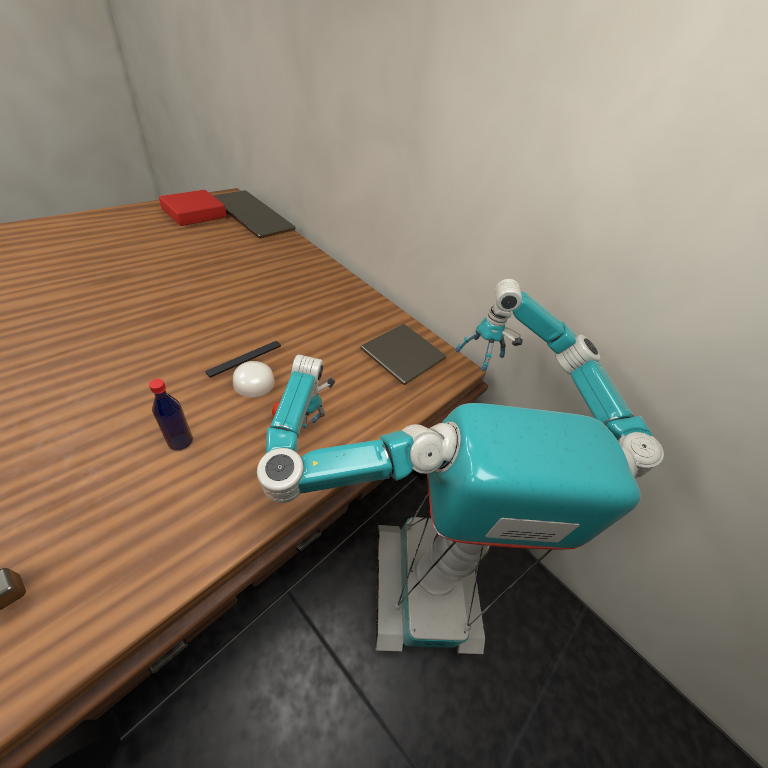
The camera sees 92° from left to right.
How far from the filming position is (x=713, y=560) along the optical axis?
124.4cm

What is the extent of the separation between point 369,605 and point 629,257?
163.4cm

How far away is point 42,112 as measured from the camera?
2.561m

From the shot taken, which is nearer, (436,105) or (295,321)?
(436,105)

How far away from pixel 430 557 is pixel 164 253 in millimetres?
1721

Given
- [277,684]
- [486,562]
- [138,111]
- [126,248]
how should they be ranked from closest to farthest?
[277,684]
[126,248]
[486,562]
[138,111]

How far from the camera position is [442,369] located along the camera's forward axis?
4.817 feet

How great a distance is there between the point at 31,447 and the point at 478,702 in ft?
5.818

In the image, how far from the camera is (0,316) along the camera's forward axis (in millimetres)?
1270

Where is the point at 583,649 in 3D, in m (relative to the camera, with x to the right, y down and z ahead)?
(0.890, 1.185, 1.651)

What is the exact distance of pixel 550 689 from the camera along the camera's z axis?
153.2 cm

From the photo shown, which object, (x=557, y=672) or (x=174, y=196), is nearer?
(x=557, y=672)

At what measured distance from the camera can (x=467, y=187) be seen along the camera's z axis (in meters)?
1.277

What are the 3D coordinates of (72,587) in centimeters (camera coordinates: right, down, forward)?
(-67.5, 44.1, 80.2)

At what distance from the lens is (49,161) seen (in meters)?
2.733

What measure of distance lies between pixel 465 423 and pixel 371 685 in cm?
126.1

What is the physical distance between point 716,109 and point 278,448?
1194 mm

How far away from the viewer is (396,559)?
164.8 centimetres

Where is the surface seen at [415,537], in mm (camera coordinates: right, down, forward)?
(138, 672, 1619)

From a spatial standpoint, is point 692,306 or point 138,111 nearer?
point 692,306

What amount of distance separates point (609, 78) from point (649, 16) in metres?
0.114

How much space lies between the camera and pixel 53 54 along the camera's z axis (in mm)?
2438

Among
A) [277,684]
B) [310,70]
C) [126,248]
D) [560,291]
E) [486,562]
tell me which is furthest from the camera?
[486,562]
